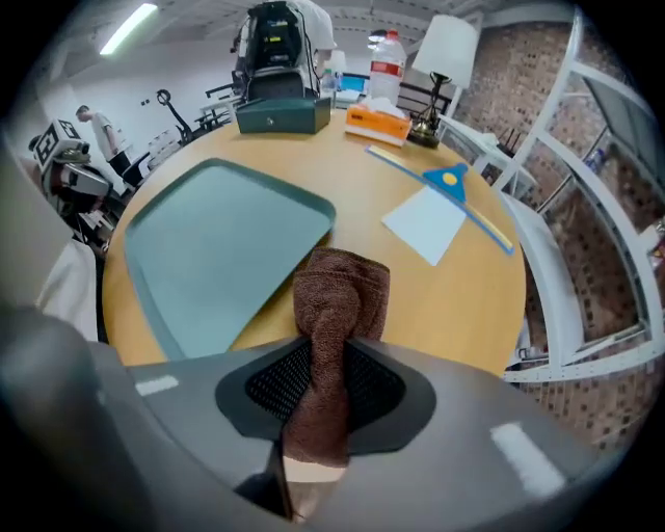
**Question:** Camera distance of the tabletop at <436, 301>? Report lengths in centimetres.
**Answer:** 14.3 centimeters

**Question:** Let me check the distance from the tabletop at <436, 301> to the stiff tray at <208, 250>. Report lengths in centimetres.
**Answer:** 26.9 centimeters

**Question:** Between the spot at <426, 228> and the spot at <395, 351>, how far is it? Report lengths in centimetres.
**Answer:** 17.6 centimeters

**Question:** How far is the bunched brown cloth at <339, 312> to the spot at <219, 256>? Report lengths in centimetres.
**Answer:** 15.2 centimeters

